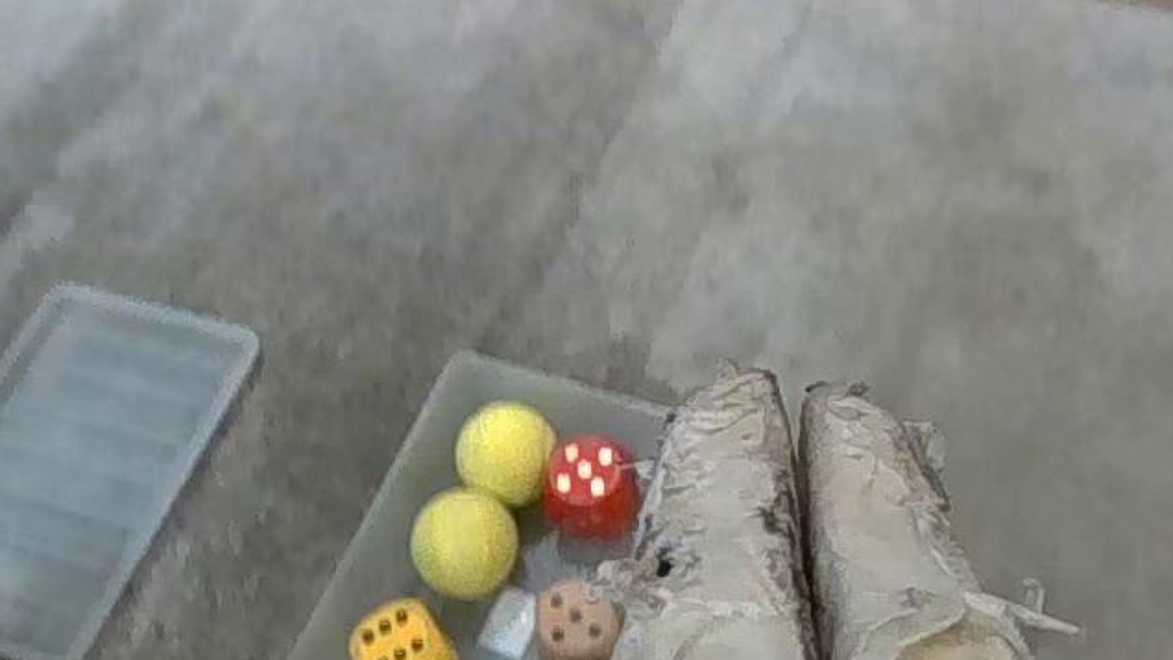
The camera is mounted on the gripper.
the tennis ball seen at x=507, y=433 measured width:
2.4 inches.
